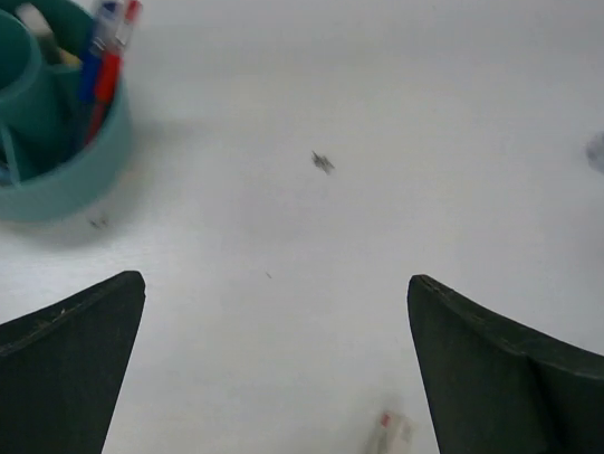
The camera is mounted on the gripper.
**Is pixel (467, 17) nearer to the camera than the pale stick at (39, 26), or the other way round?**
the pale stick at (39, 26)

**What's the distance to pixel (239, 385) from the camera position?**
33.4 centimeters

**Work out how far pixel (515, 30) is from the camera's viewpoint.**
50.8 centimeters

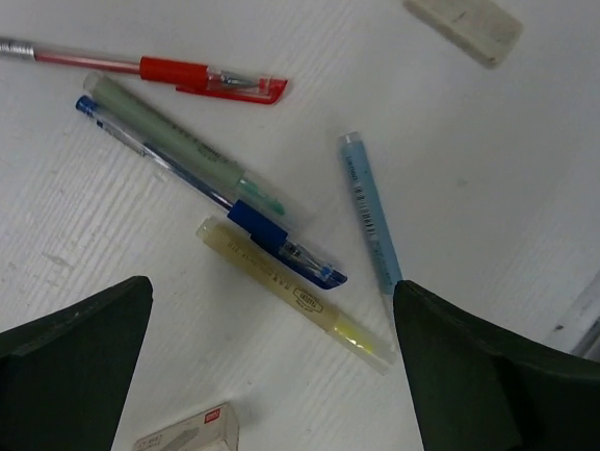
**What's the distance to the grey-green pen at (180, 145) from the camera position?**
18.4 centimeters

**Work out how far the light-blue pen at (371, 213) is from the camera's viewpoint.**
20.0 centimeters

